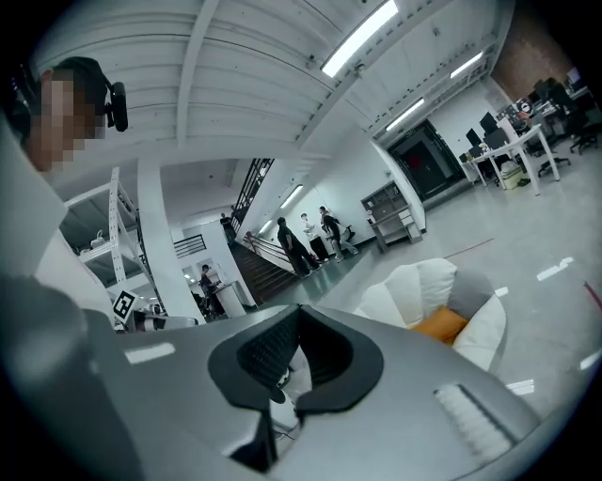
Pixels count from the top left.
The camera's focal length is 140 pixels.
Looking at this photo, what's the depth of the seat @ [414, 286] in meters? The seat @ [414, 286] is at a depth of 0.71 m.
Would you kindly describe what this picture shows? A fisheye view past a dark gripper shows a bright indoor workspace with several people near a staircase, a padded seat on the floor, and desks with monitors and office chairs.
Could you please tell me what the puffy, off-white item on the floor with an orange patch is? It looks like a soft, padded floor seat or cushion.
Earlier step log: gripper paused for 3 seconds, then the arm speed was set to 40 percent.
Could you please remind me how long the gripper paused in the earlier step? The gripper paused for 3 seconds.
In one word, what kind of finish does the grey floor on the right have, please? Shiny
